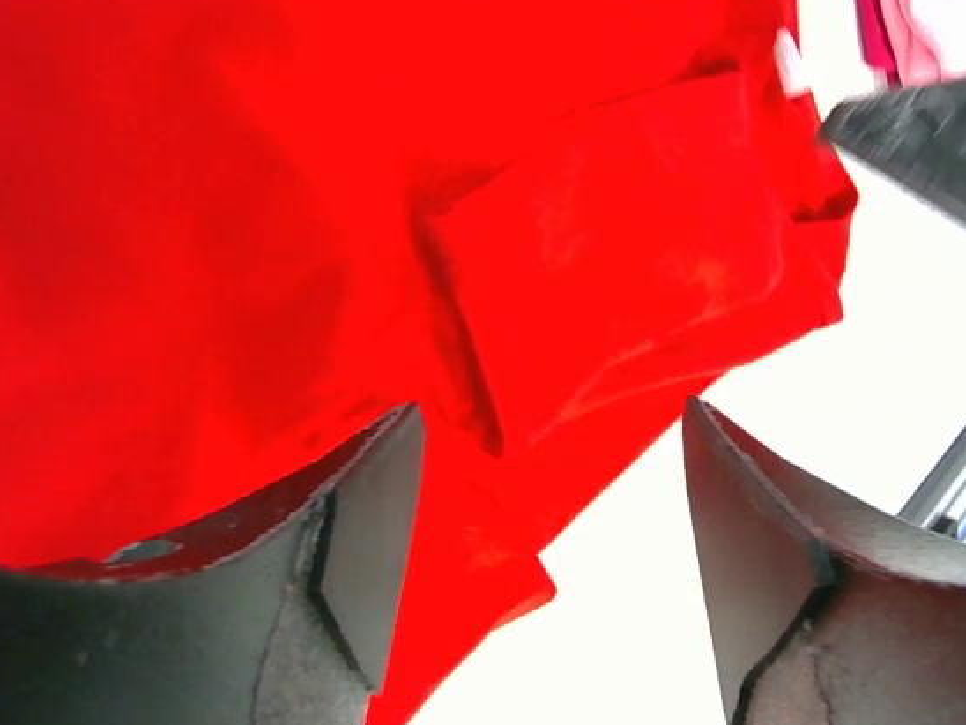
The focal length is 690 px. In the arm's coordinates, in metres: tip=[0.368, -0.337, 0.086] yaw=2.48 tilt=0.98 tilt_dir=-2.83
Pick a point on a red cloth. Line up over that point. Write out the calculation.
Red cloth: at (332, 164)
Where the gripper would land: (404, 375)
Error right in the image: about -0.020 m
Error up in the image: about 0.058 m
Image right, in the arm's axes = (cos(yaw), sin(yaw)) = (cos(2.48), sin(2.48)) = (-0.789, 0.614)
Image up, in the arm's axes = (-sin(yaw), cos(yaw)) = (-0.614, -0.789)
Move = error right * image right + error up * image up = -0.020 * (-0.789, 0.614) + 0.058 * (-0.614, -0.789) = (-0.020, -0.058) m
Target = tip + move = (0.368, -0.337) + (-0.020, -0.058) = (0.348, -0.395) m
Length of the move = sqrt((-0.020)^2 + (-0.058)^2) = 0.061 m
Lined up to begin with (within 0.02 m)? 0.061 >= 0.02, so no
